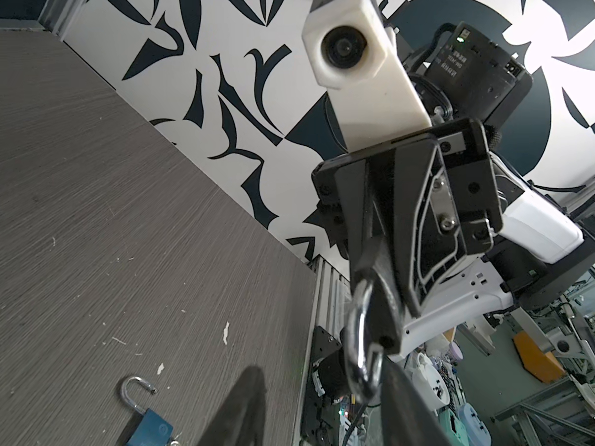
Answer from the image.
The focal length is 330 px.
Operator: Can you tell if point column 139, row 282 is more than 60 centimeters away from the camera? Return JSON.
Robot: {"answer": false}
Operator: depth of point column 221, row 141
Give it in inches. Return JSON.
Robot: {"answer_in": 29.6}
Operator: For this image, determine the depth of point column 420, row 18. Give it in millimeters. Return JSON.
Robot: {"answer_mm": 579}
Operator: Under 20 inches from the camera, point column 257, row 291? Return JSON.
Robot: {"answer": false}
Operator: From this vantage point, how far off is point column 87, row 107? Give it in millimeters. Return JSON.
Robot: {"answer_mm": 587}
